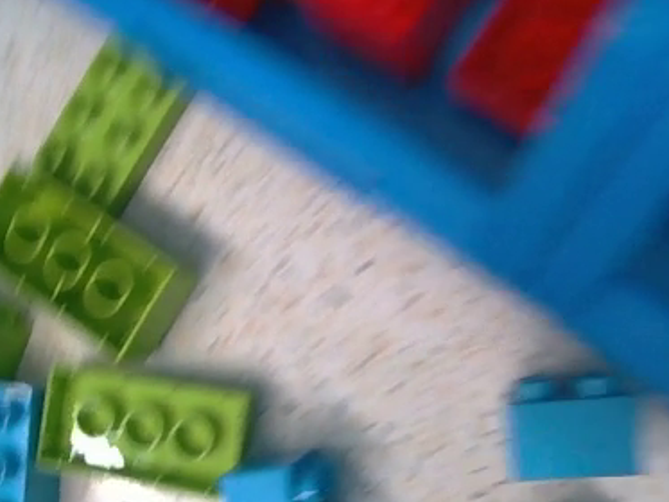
[INFO] depth at the point at x=495, y=484: 20cm
[INFO] deeper of the point at x=513, y=441 and the point at x=126, y=248: the point at x=126, y=248
[INFO] sensor-to-point at x=634, y=47 distance: 10cm
[INFO] the point at x=243, y=495 range from camera: 19cm
[INFO] the point at x=130, y=151 depth estimate: 22cm
[INFO] camera range to the point at x=117, y=18: 18cm
